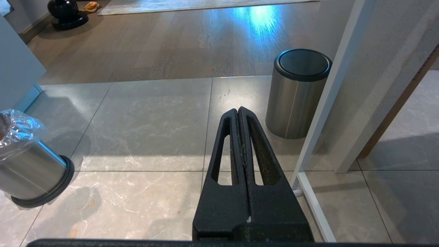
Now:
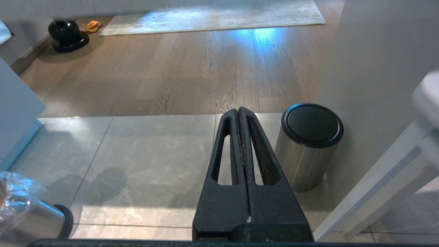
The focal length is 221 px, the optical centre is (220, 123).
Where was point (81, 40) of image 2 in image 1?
[80, 18]
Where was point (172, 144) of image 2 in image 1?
[170, 103]
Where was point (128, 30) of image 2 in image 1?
[126, 10]
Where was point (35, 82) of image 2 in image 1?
[35, 55]
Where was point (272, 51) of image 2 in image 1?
[267, 25]
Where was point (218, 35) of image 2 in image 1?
[214, 12]
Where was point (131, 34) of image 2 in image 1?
[129, 13]
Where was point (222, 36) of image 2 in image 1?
[219, 13]
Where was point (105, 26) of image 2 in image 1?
[103, 7]
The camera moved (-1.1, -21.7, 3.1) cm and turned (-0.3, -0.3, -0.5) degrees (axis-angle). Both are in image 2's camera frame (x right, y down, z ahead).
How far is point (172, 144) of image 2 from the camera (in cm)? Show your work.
In image 1: (170, 103)
Lens distortion: small
Without the rotation = (170, 103) rotated by (0.3, 0.3, 0.5) degrees = (171, 101)
Shift in y = 101 - 144 = -43 px
Pixels from centre = 101 - 123 = -22 px
Depth = (focal length · move down - pixels from centre · move ahead) / shift = (221 · (-21.7) - (-22) · 3.1) / (-43) = (-4795.7 - (-68.2)) / (-43) = -4727.5 / (-43) = 109.9 cm
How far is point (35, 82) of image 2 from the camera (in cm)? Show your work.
In image 1: (35, 55)
Lens distortion: small
Without the rotation = (35, 55) rotated by (0.3, 0.3, 0.5) degrees = (37, 52)
Shift in y = 52 - 82 = -30 px
Pixels from centre = 52 - 123 = -71 px
Depth = (focal length · move down - pixels from centre · move ahead) / shift = (221 · (-21.7) - (-71) · 3.1) / (-30) = (-4795.7 - (-220.1)) / (-30) = -4575.6 / (-30) = 152.5 cm
